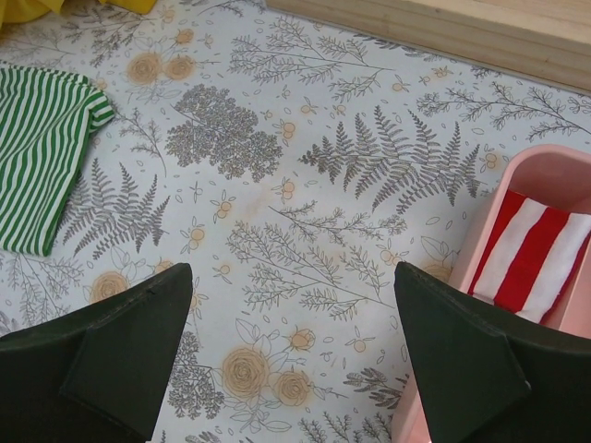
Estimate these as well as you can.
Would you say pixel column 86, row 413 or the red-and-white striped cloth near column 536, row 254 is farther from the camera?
The red-and-white striped cloth near column 536, row 254 is further away.

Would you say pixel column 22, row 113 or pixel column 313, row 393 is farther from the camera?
Pixel column 22, row 113 is further away.

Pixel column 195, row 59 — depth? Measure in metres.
Roughly 0.378 metres from the viewpoint.

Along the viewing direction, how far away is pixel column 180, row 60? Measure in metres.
Roughly 0.381 metres.

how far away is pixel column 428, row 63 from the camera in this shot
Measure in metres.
Estimated at 0.338 metres.

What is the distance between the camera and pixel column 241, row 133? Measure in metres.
0.350 metres or so.

